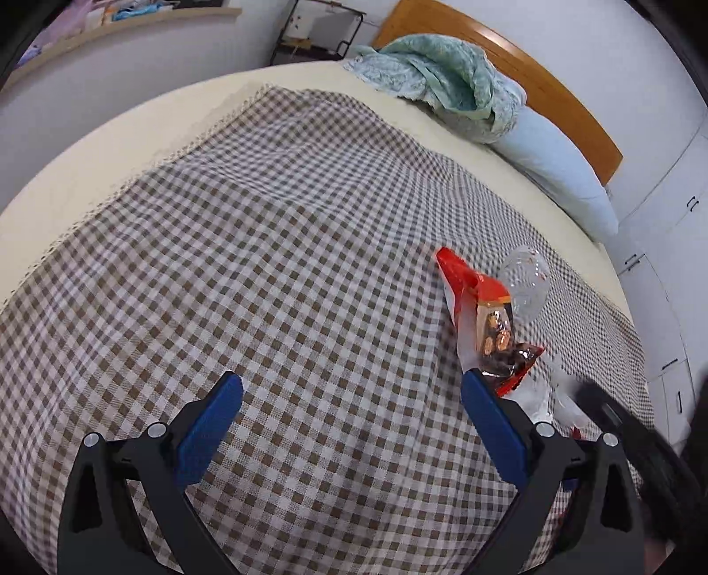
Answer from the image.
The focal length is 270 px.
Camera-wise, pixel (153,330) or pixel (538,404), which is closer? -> pixel (153,330)
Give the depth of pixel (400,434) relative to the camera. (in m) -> about 0.167 metres
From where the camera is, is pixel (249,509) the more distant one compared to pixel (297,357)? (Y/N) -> N
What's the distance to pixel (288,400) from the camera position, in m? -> about 0.156 metres
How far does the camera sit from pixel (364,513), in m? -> about 0.129 metres
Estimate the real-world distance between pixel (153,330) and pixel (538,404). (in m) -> about 0.317 metres
